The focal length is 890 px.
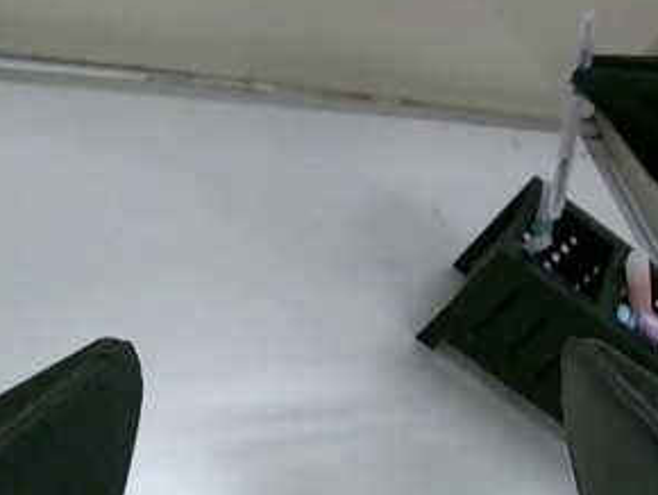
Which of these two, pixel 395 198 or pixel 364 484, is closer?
pixel 364 484

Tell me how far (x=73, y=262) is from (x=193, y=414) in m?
0.139

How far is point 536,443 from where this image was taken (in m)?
0.723

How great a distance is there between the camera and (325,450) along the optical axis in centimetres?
63.5

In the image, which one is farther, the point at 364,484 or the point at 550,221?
the point at 550,221

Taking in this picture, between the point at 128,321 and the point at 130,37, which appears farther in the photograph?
the point at 130,37

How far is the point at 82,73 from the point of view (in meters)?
0.745

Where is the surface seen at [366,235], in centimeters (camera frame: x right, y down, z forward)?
(3.4, -1.1, 77.9)

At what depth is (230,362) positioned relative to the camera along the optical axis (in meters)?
0.644

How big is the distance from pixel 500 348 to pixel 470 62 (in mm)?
354

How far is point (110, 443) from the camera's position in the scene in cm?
13.5

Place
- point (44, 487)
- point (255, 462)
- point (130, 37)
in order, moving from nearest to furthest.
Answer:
point (44, 487), point (255, 462), point (130, 37)

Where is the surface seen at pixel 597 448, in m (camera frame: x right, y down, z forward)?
(0.038, 0.029, 0.124)

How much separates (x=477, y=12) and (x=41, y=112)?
0.419m

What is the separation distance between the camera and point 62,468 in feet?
0.375

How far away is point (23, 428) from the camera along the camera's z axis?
0.104m

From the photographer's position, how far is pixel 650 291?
69.2 centimetres

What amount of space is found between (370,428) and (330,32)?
0.370m

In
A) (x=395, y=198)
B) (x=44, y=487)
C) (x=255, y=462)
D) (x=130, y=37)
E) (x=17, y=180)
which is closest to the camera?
(x=44, y=487)

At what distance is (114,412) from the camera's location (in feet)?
0.451

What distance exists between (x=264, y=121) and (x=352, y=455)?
32.0 centimetres

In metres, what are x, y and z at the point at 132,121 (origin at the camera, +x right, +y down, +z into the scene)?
(-0.160, -0.103, 0.739)

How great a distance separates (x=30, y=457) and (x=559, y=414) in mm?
663
